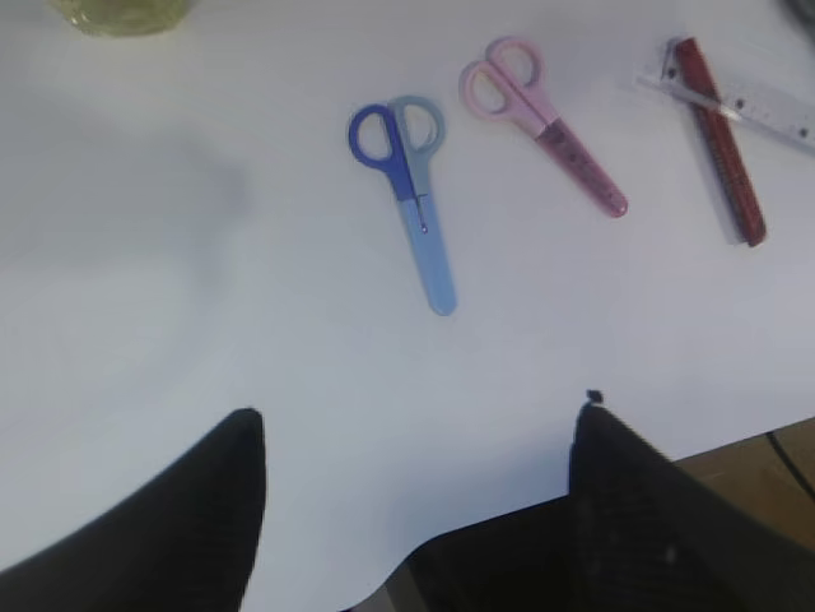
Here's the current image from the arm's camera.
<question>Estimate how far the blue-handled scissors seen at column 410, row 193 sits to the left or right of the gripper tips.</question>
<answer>0.3 cm to the left, more or less.</answer>
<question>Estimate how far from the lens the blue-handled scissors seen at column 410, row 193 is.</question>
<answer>About 34.4 cm from the camera.</answer>
